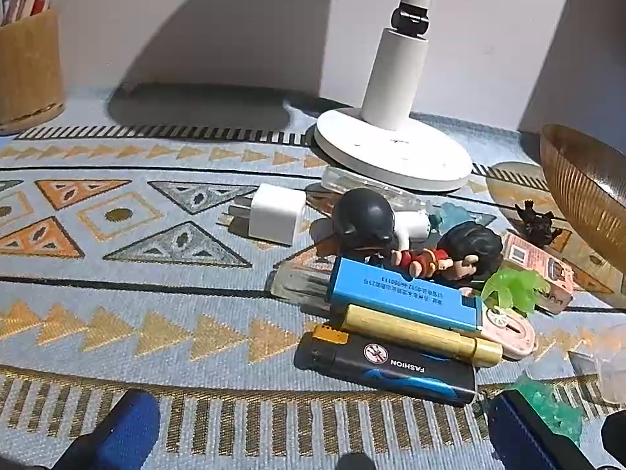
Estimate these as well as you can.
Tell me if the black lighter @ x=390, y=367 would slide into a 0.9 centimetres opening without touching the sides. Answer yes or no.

No.

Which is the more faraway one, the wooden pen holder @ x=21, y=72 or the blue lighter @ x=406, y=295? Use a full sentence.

Between the wooden pen holder @ x=21, y=72 and the blue lighter @ x=406, y=295, the greater distance from the camera belongs to the wooden pen holder.

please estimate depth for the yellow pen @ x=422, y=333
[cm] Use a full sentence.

The yellow pen @ x=422, y=333 appears at a camera distance of 17.7 centimetres.

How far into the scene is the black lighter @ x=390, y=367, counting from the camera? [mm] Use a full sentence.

From where the picture was taken, the black lighter @ x=390, y=367 is about 171 millimetres away.

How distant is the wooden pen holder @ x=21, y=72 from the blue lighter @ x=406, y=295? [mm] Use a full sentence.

A string stretched from the blue lighter @ x=406, y=295 to the wooden pen holder @ x=21, y=72 would measure 412 millimetres.

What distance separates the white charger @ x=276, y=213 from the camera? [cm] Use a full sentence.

Along the camera's viewing axis, the white charger @ x=276, y=213 is 22.2 centimetres out.

